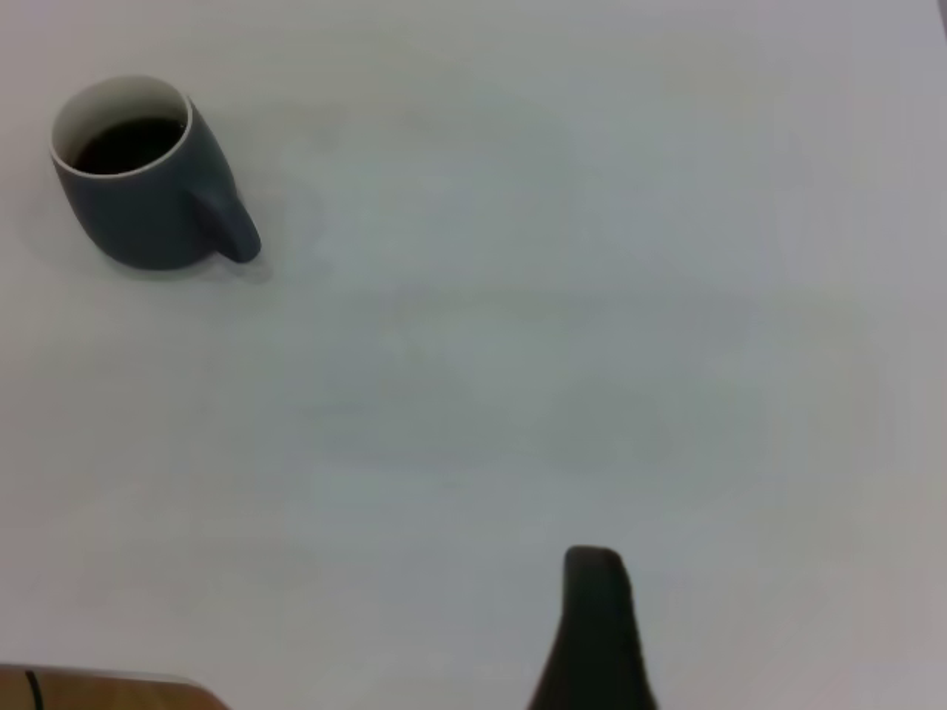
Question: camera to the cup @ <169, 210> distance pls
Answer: Around 565 mm.

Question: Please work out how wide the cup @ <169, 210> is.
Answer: Something like 97 mm.

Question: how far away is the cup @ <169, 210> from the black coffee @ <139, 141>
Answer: Looks like 61 mm.

